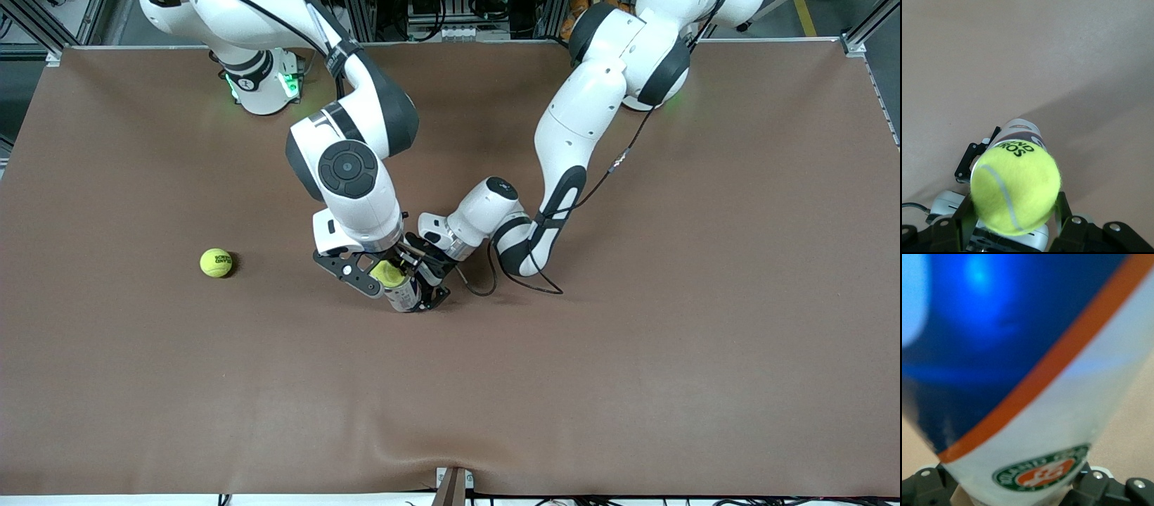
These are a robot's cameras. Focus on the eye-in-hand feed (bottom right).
Is the can at (1034, 374) rightward of where the gripper currently is?
Yep
Current distance from fingertips to the green-and-orange round emblem at (1042, 472)? (in cm) Roughly is fine. Write numbers in words.
Five centimetres
